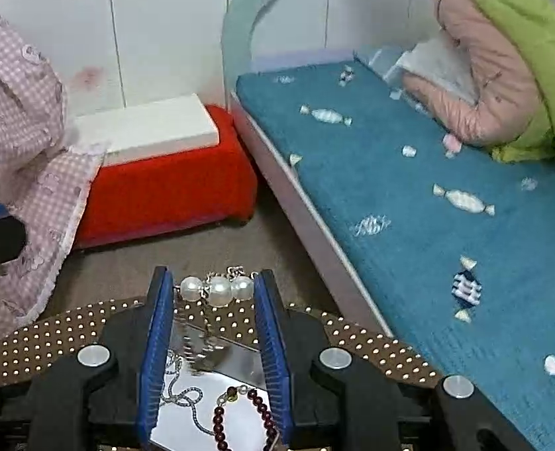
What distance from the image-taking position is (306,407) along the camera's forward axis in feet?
0.245

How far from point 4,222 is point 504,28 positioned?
1.277 meters

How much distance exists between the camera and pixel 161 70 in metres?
1.333

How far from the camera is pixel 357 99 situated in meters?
1.332

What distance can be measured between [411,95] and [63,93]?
1.148m

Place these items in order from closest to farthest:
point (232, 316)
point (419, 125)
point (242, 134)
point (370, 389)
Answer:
point (370, 389), point (232, 316), point (419, 125), point (242, 134)

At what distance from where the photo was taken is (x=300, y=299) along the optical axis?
1.259 metres

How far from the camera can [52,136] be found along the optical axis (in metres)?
1.015

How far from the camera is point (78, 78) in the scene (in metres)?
1.227

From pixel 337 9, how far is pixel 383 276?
3.635 feet

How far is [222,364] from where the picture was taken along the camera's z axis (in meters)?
0.326

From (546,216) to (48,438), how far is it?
1.157 m

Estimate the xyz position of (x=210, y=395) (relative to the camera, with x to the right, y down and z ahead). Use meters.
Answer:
(-0.051, 0.142, 0.316)

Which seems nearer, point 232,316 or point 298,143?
point 232,316

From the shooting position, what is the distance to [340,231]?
894 mm

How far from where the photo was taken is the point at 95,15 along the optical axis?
1111mm

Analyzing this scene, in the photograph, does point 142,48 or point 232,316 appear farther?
point 142,48

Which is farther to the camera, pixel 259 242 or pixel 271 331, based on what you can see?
pixel 259 242

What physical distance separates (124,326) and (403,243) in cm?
82.3

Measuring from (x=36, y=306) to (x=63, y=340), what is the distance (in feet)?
2.144

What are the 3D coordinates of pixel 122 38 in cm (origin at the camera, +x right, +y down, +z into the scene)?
(-51.0, -62.8, 120.3)

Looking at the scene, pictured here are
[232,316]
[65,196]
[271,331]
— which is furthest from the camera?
[65,196]

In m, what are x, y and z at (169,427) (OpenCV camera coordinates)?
(-0.080, 0.164, 0.292)
